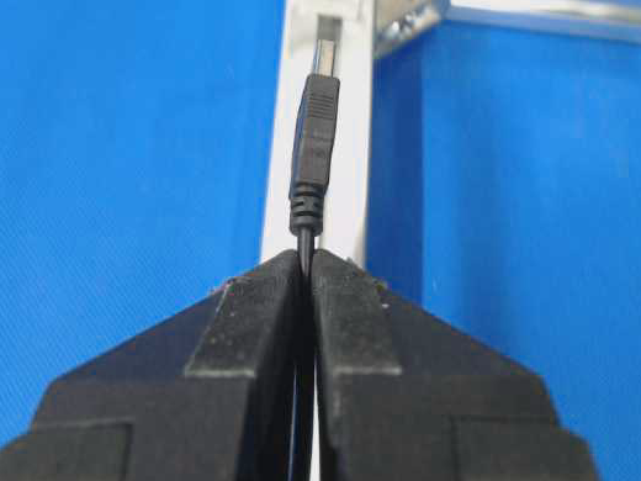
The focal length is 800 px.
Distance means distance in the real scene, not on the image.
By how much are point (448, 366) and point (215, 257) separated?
0.17m

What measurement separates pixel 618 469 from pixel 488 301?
0.06 meters

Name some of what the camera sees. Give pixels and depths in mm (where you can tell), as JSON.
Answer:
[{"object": "wire", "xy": [316, 146]}, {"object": "frame bar", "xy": [344, 206], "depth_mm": 227}]

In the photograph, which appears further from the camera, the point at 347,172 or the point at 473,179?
the point at 473,179

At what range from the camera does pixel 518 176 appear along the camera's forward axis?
26.9 centimetres

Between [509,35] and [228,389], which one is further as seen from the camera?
[509,35]

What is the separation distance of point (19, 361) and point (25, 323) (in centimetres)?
1.2

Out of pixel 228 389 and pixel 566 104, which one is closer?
pixel 228 389

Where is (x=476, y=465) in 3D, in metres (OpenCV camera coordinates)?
(0.013, 0.019, 0.069)

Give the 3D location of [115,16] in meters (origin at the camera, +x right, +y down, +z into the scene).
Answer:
(-0.073, -0.080, 0.285)

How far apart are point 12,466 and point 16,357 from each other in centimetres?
17.2

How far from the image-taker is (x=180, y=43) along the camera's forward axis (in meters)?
0.28

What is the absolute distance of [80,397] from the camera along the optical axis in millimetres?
76

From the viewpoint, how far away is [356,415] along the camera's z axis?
0.07 meters

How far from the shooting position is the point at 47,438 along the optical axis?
0.229ft

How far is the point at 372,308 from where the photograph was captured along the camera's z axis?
0.11m

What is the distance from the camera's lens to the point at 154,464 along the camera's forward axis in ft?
0.22

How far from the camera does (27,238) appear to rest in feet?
0.80
